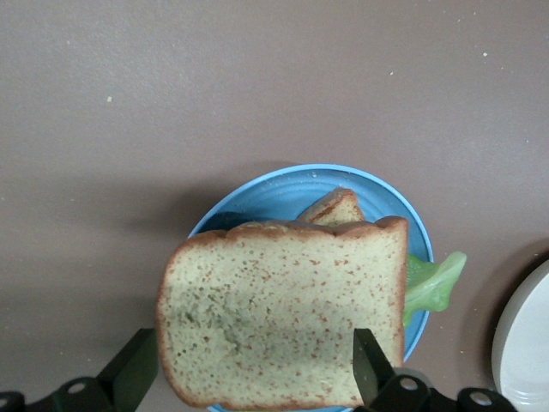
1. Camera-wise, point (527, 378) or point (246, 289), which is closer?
Point (246, 289)
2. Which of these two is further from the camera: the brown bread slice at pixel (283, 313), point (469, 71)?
Point (469, 71)
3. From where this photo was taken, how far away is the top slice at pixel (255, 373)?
Approx. 7.4 inches
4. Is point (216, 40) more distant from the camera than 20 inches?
No
